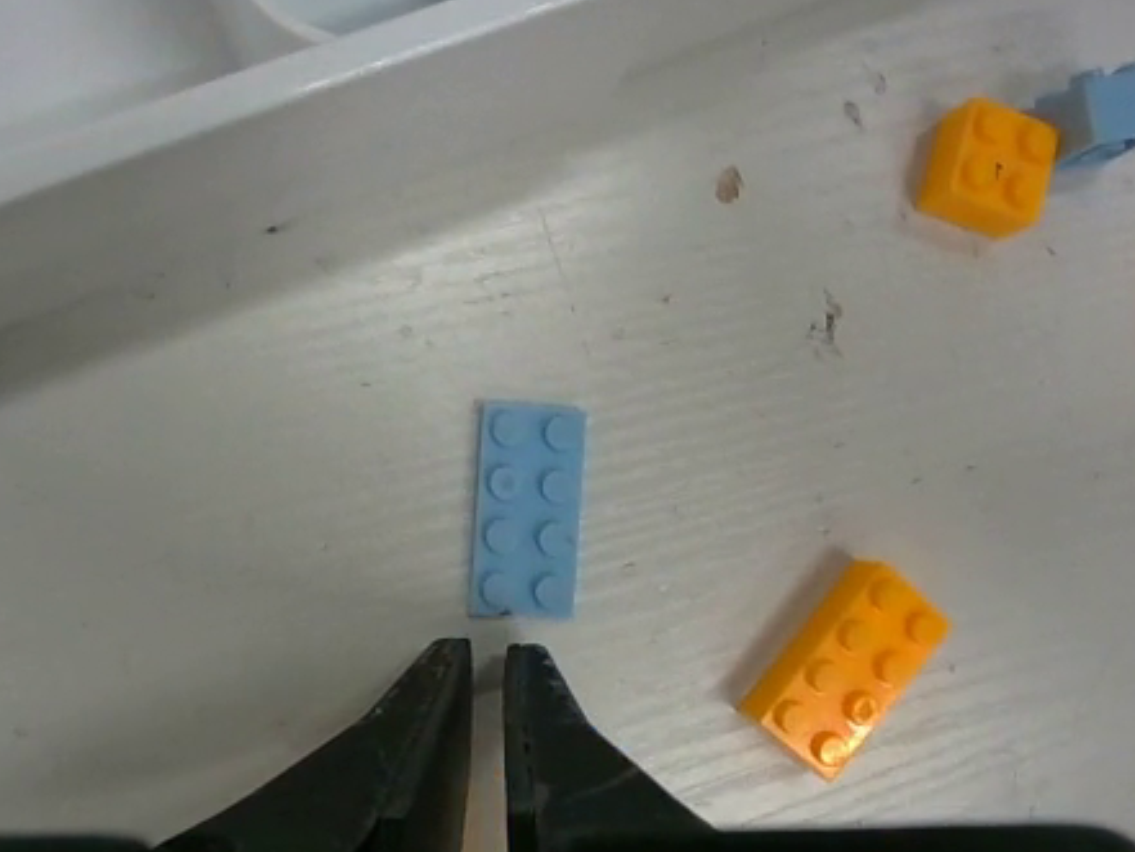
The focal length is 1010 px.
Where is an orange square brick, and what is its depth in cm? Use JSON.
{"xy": [863, 644], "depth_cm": 15.5}
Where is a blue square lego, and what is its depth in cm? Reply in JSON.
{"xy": [531, 444], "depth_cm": 15.1}
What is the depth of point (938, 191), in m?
0.157
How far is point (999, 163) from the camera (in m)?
0.154
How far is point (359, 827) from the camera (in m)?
0.081
